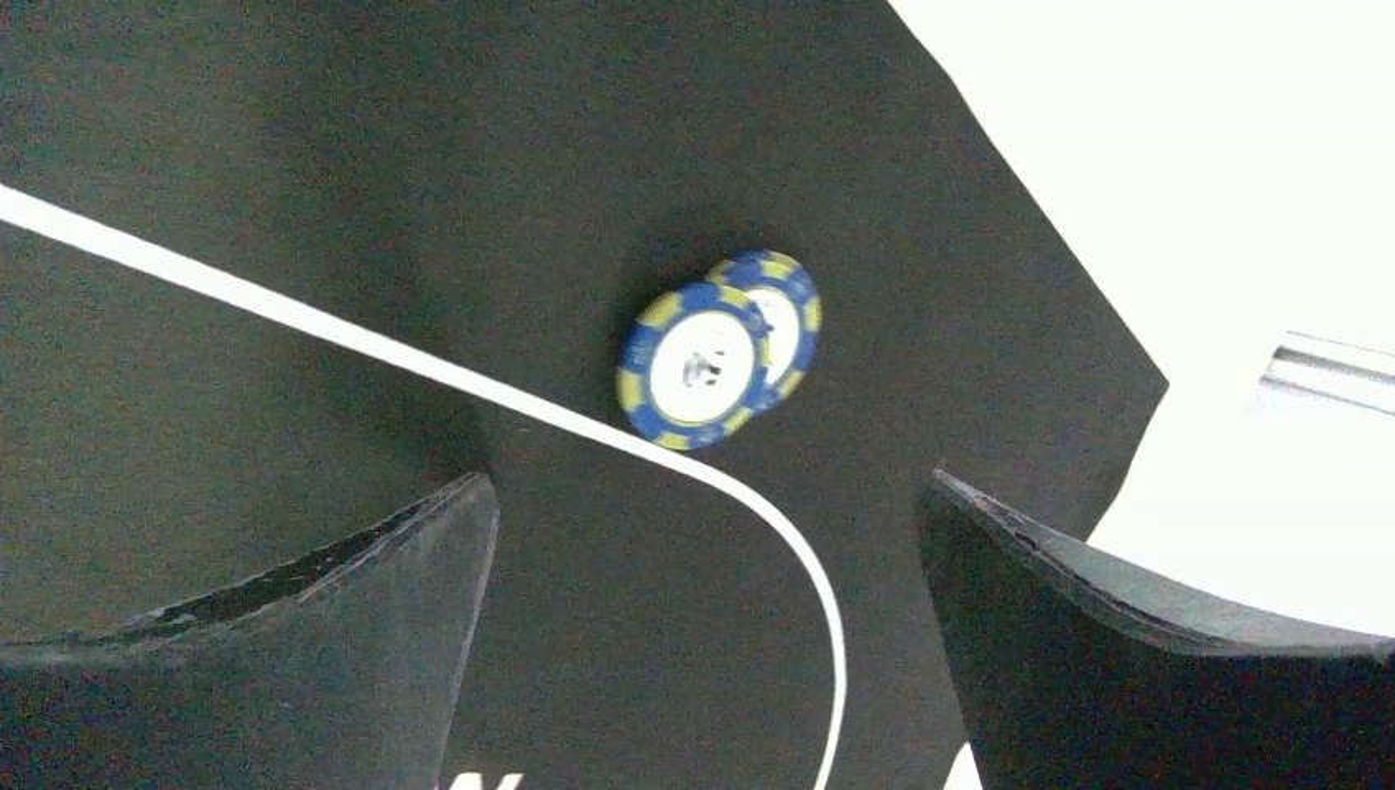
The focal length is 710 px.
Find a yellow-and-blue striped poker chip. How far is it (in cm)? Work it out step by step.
Pixel: (695, 361)
Endpoints: (669, 448), (718, 284)
Size in pixels = √((718 - 669)² + (448 - 284)²) = 171 px
True size ≈ 4.0 cm
Depth = focal length × true size / size in pixels = 710 × 4.0 / 171 = 16.6 cm
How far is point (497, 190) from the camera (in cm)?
13.3
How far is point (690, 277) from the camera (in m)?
0.165
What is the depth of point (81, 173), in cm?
9.9
